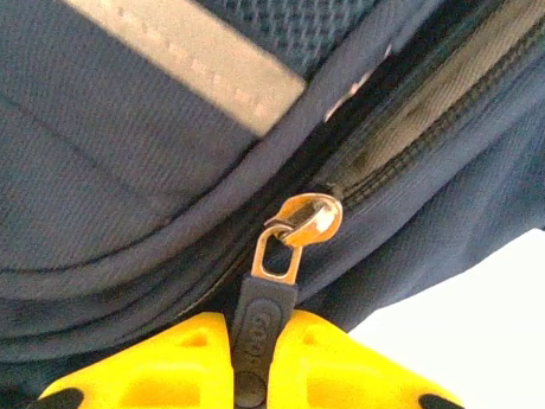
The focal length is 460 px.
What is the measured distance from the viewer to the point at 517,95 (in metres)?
0.08

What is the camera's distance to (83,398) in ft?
0.20

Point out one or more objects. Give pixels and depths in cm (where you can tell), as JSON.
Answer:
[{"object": "zip track", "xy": [461, 95]}, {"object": "metal slider", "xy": [305, 219], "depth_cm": 8.0}]

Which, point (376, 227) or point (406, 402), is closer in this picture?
point (406, 402)

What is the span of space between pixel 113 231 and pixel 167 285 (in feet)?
0.06

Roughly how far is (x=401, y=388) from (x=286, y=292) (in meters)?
0.03

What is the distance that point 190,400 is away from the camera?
0.240 feet

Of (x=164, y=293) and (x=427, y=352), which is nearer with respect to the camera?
(x=164, y=293)

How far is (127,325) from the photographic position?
98 mm

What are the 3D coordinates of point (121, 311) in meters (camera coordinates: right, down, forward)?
(-0.033, 0.023, 0.098)

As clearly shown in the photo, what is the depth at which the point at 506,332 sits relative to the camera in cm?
15.8

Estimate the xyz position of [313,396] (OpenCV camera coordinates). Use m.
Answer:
(0.006, 0.030, 0.073)

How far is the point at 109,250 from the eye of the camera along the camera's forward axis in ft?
0.28

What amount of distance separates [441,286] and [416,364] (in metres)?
0.03

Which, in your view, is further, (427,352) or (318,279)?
(427,352)

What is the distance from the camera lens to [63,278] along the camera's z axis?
0.278 ft

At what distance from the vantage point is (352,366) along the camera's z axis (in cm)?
7.3

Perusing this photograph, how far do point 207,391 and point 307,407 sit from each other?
14 mm
